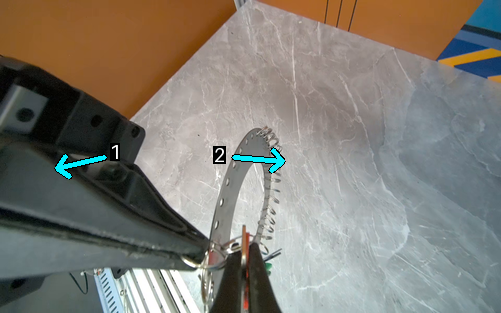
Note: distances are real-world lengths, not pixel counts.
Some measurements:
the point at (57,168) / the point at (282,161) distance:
37.2 cm
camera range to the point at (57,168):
6.7 cm
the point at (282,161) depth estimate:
40.3 cm
